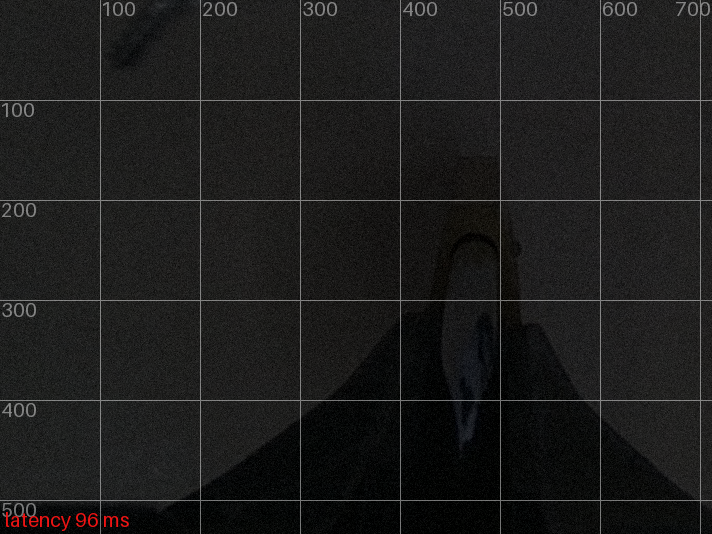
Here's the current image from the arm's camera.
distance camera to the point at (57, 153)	18.8 cm
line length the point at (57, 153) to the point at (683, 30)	14.7 cm
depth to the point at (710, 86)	21.9 cm
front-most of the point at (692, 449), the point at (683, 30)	the point at (683, 30)
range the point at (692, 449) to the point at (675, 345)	3.3 cm
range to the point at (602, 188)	21.9 cm
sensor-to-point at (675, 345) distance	23.7 cm
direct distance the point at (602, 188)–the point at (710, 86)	4.0 cm
